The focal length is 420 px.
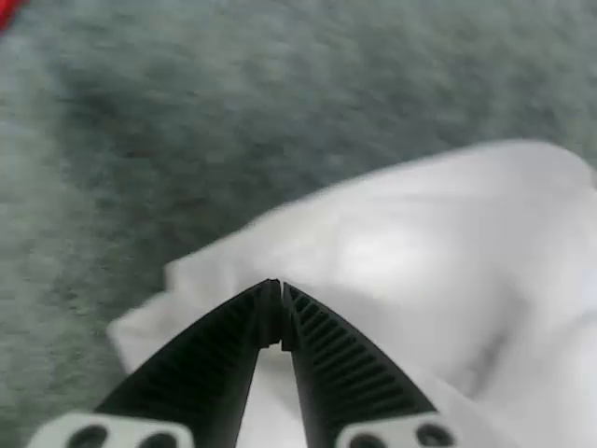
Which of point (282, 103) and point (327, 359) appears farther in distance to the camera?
point (282, 103)

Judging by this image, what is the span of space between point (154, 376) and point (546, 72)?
14.9cm

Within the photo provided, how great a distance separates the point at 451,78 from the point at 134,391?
0.13 meters

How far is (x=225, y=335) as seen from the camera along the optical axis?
0.347ft

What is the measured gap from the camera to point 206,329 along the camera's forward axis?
10.6 cm

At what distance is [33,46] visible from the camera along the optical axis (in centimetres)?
12.9

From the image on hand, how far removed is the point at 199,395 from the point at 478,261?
101 millimetres

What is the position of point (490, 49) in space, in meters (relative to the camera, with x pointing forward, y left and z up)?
(0.138, -0.060, 0.057)

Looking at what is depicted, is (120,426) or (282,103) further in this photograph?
(282,103)

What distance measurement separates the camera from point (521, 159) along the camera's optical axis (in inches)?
5.59

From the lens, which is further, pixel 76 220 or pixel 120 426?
pixel 76 220

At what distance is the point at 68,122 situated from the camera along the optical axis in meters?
0.13

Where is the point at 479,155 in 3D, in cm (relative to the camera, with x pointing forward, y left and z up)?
(14.2, -5.8, 2.3)

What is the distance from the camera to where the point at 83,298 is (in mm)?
146

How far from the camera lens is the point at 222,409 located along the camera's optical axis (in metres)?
0.09

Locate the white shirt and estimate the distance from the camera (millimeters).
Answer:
(434,271), 143 millimeters

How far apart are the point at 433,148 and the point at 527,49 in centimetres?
4.4

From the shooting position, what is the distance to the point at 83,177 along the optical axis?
0.451ft
